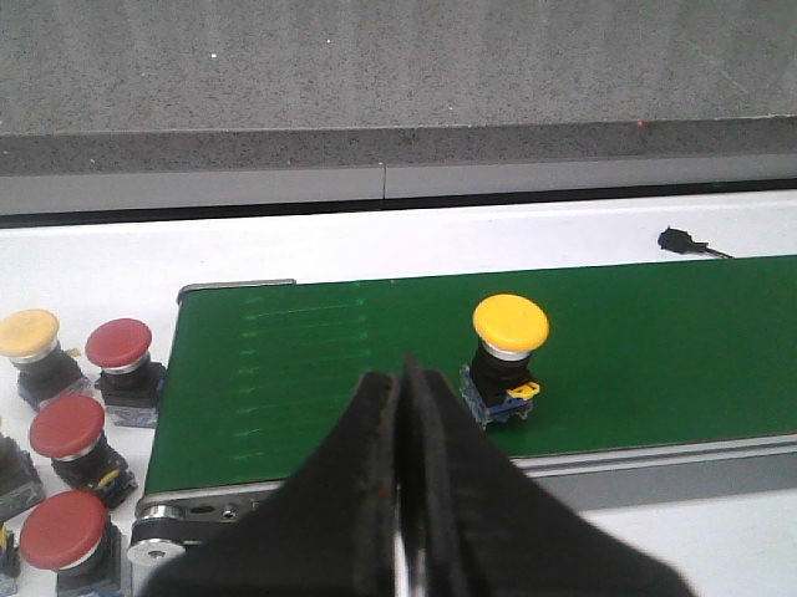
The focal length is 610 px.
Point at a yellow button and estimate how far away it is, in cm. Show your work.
Pixel: (507, 320)
Edges: (473, 323), (548, 323)
Size in the image = 548 − 473 = 75 px
Physical size ≈ 3.7 cm
Depth = focal length × physical size ÷ size in the image = 610 × 3.7 ÷ 75 = 30.1 cm
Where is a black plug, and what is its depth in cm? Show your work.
Pixel: (676, 241)
Edges: (659, 236), (729, 255)
Size in the image = √((729 − 659)² + (255 − 236)²) = 73 px
Physical size ≈ 6.6 cm
Depth = focal length × physical size ÷ size in the image = 610 × 6.6 ÷ 73 = 55.2 cm
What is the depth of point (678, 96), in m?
0.602
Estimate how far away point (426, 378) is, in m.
0.113
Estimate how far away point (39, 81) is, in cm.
57.4
